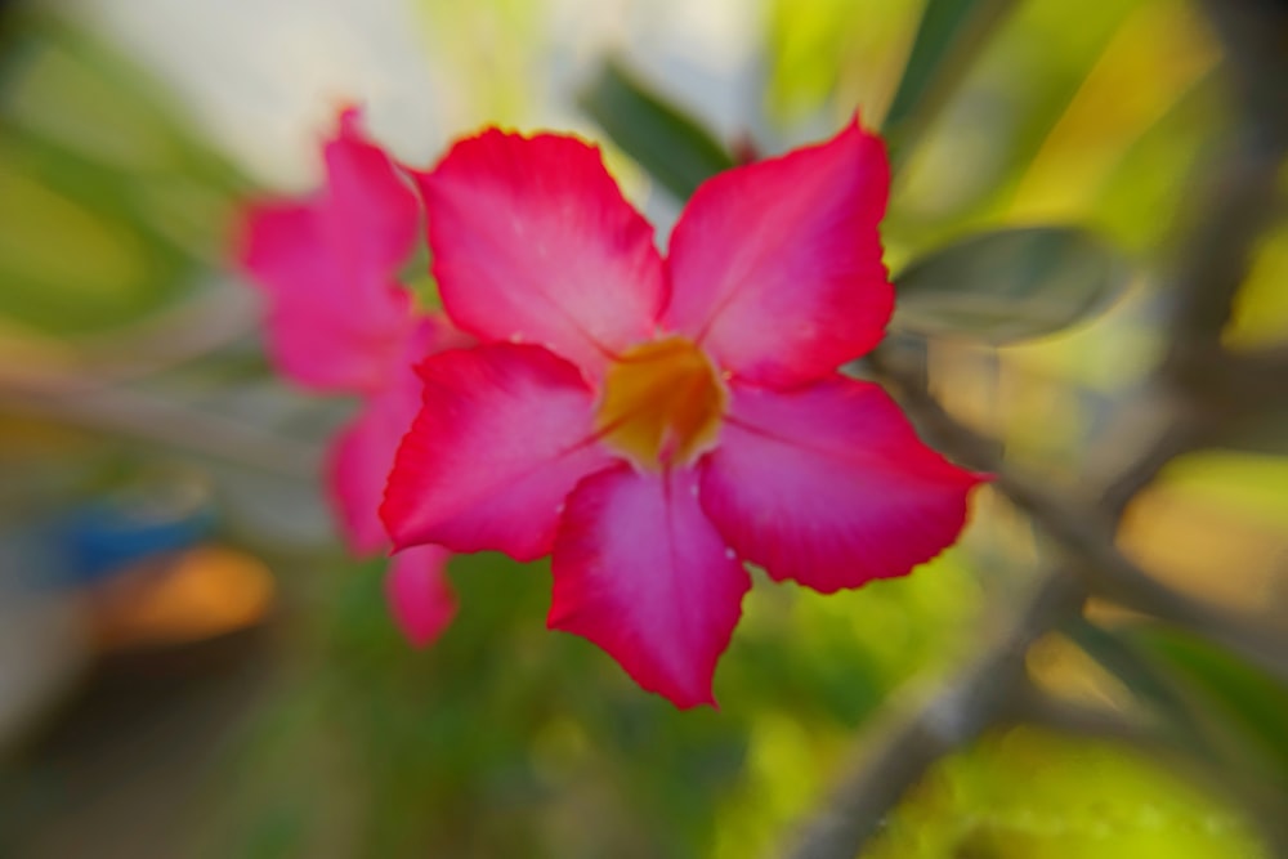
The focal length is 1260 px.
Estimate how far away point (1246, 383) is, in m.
0.191
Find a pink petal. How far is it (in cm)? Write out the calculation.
Position in the image: (336, 269)
Edges: (323, 388), (352, 112)
Size in the image = sqrt((352 - 323)^2 + (388 - 112)^2) = 278 px
True size ≈ 3.8 cm
Depth = focal length * true size / size in the image = 1260 * 3.8 / 278 = 17.2 cm
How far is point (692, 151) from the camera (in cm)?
16.8
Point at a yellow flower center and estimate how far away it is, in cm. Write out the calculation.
Position in the image: (662, 402)
Edges: (613, 444), (710, 361)
Size in the image = sqrt((710 - 613)^2 + (444 - 361)^2) = 128 px
True size ≈ 1.4 cm
Depth = focal length * true size / size in the image = 1260 * 1.4 / 128 = 13.8 cm
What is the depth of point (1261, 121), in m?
0.195
